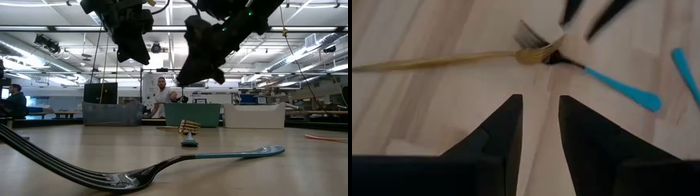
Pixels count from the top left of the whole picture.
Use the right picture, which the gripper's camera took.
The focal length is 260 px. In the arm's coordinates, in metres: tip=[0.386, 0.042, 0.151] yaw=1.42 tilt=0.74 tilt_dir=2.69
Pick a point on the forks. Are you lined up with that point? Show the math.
Forks: at (535, 55)
Spot straight below the gripper: (490, 137)
Offset right in the picture: about 0.045 m
Offset up in the picture: about 0.087 m
Picture right, in the arm's axes = (cos(yaw), sin(yaw)) = (cos(1.42), sin(1.42)) = (0.150, 0.989)
Picture up, in the arm's axes = (-sin(yaw), cos(yaw)) = (-0.989, 0.150)
Move = offset right * picture right + offset up * picture up = 0.045 * (0.150, 0.989) + 0.087 * (-0.989, 0.150) = (-0.079, 0.058) m
Goal = tip + move = (0.386, 0.042) + (-0.079, 0.058) = (0.307, 0.100) m
Length of the move = sqrt((-0.079)^2 + 0.058^2) = 0.098 m
Lined up (within 0.02 m)? 0.098 >= 0.02, so no
